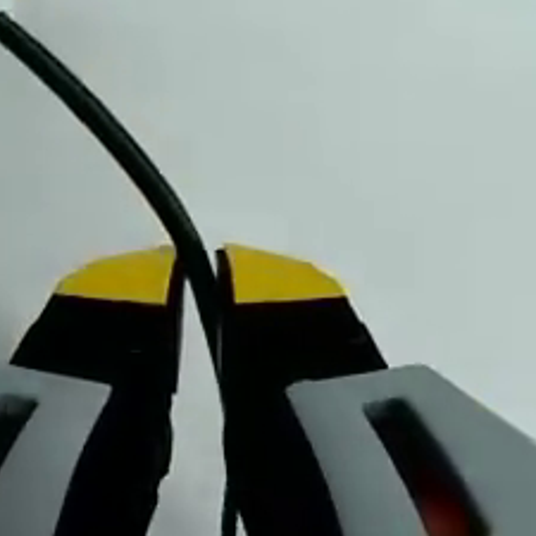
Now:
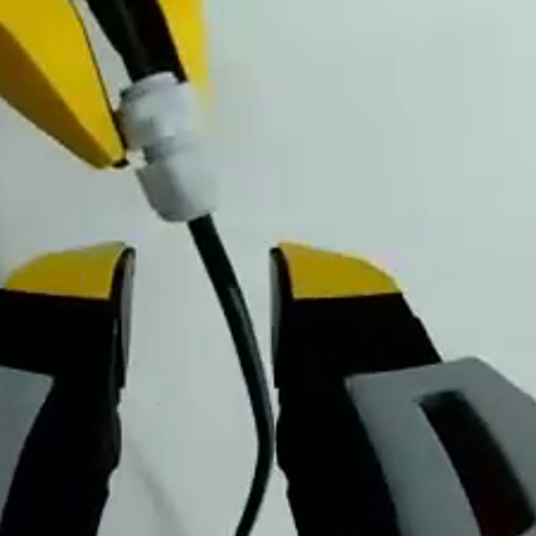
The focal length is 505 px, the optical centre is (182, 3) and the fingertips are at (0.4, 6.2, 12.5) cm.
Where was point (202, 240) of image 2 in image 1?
[17, 48]
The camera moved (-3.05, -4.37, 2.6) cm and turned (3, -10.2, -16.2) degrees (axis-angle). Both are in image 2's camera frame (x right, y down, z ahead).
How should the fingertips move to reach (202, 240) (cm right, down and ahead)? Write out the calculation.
Match in image 1: (17, 48)
Lens distortion: too large to triangulate
Depth by eye ≈ 11.0 cm
Right of the camera ≈ 0.5 cm
Down from the camera ≈ 5.6 cm
From the fingertips = (right, down, depth) - fingertips = (0.5, 5.6, 11.0) - (0.4, 6.2, 12.5) = (0.1, -0.6, -1.5) cm
Between the fingers? yes
